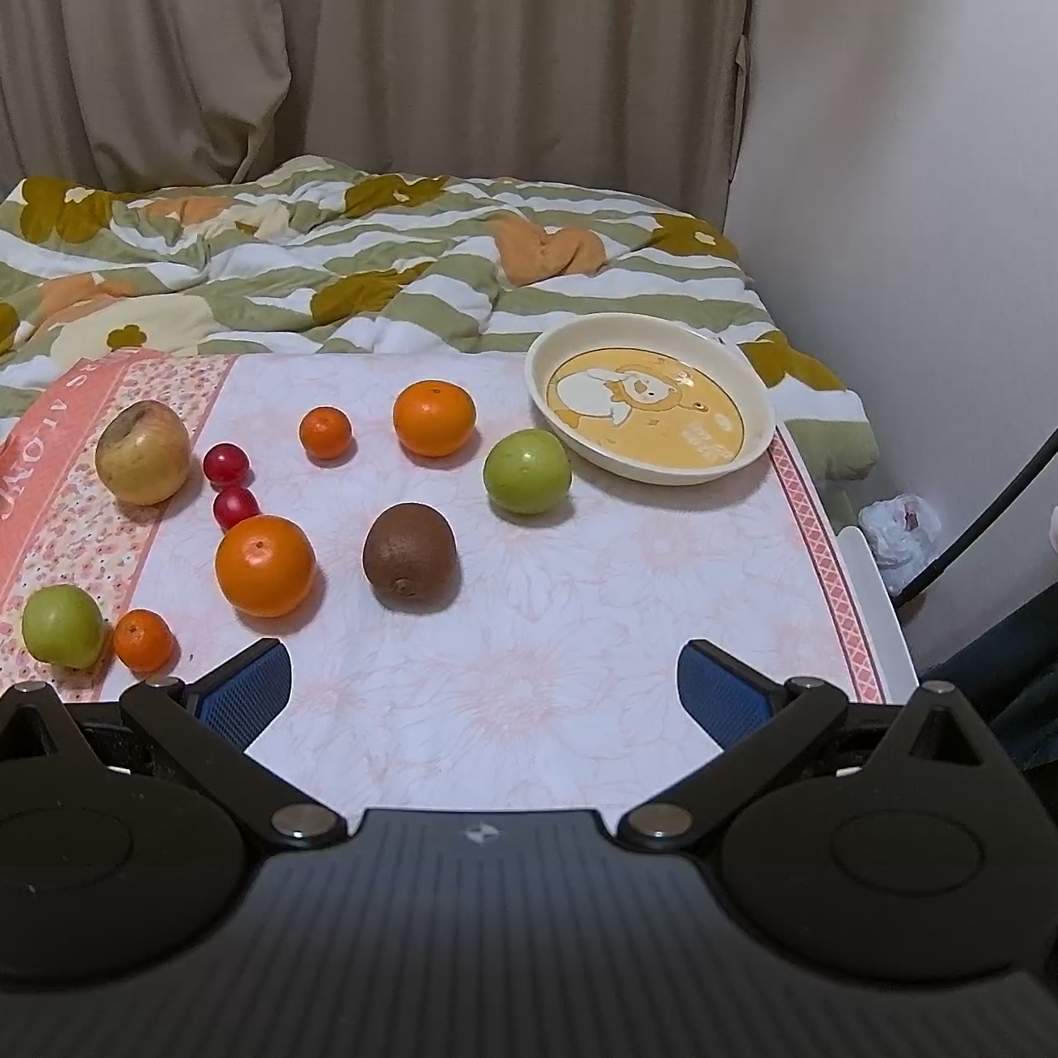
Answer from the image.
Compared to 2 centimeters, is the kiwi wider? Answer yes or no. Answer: yes
